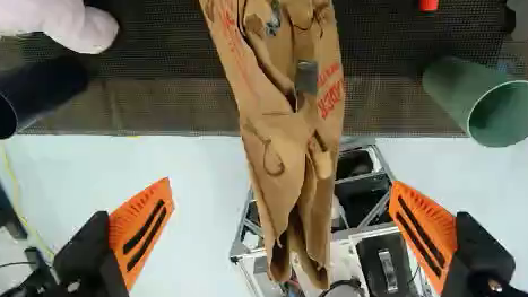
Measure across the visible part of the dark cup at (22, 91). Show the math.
True size ~ 8.4 cm
Opposite edges: (15, 68), (32, 122)
Size in pixels = sqrt((32 - 15)**2 + (122 - 68)**2) = 57 px
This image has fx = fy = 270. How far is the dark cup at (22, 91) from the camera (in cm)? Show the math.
Depth = focal length * true size / size in pixels = 270 * 8.4 / 57 = 39.8 cm
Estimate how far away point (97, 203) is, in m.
1.48
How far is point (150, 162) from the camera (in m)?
1.34
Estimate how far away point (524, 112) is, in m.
0.33
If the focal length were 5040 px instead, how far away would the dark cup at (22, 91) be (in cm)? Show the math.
Depth = focal length * true size / size in pixels = 5040 * 8.4 / 57 = 742.7 cm
